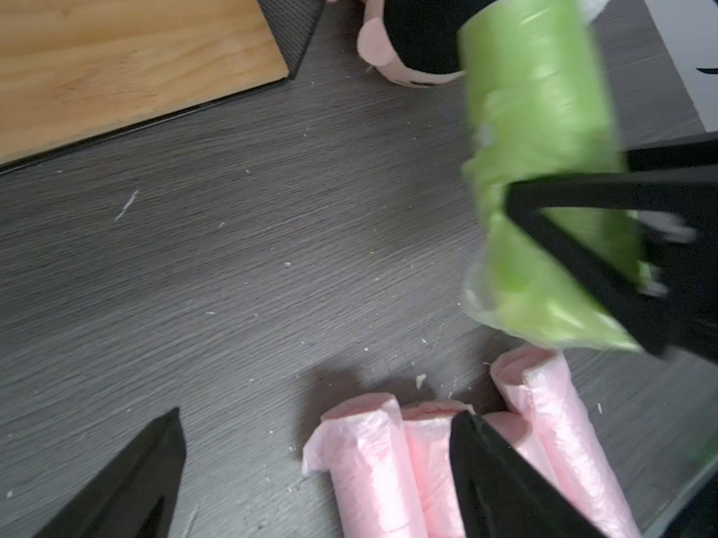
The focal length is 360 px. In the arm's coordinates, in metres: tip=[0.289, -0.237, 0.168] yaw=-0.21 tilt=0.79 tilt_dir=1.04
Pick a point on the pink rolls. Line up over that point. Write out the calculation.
Pink rolls: pixel (376, 481)
Spot straight below the gripper: (239, 380)
Error right in the picture ≈ 0.075 m
Error up in the picture ≈ -0.049 m
Picture right, in the arm's axes = (cos(yaw), sin(yaw)) = (cos(-0.21), sin(-0.21)) = (0.978, -0.208)
Picture up, in the arm's axes = (-sin(yaw), cos(yaw)) = (0.208, 0.978)
Move = error right × picture right + error up × picture up = 0.075 × (0.978, -0.208) + (-0.049) × (0.208, 0.978) = (0.063, -0.064) m
New position = tip + move = (0.289, -0.237) + (0.063, -0.064) = (0.352, -0.301) m
Distance to move = √(0.063² + (-0.064)²) = 0.090 m
Lined up to begin with (within 0.02 m)? 0.090 ≥ 0.02, so no
